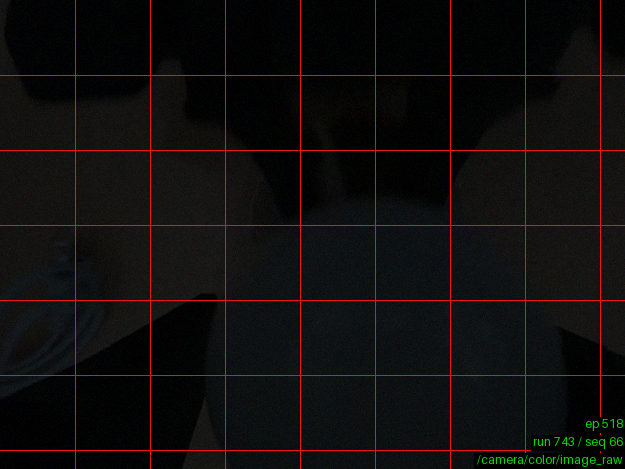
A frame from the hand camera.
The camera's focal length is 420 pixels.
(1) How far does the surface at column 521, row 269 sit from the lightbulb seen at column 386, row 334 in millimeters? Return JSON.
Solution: {"value_mm": 166}
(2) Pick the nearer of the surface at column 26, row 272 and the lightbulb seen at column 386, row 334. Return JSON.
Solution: {"value": "lightbulb seen at column 386, row 334"}
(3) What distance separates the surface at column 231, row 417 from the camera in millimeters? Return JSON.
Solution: {"value_mm": 72}
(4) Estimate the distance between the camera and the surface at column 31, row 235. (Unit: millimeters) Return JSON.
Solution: {"value_mm": 211}
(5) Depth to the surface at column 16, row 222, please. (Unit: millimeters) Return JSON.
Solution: {"value_mm": 210}
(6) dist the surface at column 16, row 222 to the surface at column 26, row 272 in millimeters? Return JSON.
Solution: {"value_mm": 27}
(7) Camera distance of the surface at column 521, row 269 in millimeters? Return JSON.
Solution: {"value_mm": 206}
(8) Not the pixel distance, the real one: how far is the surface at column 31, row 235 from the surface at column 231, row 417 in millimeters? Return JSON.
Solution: {"value_mm": 193}
